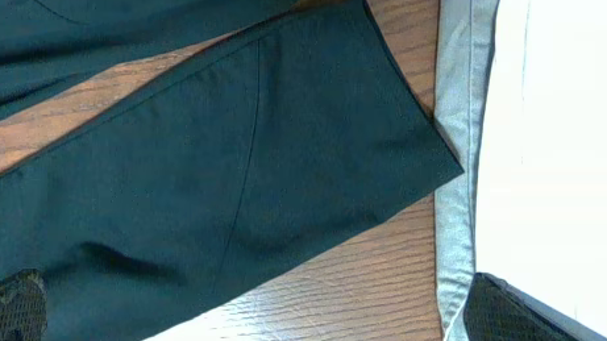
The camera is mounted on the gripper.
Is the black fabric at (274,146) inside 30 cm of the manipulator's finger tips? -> yes
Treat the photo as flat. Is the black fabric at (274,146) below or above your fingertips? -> above
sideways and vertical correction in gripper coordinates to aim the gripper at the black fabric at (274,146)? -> right 1.1 cm, then down 3.2 cm
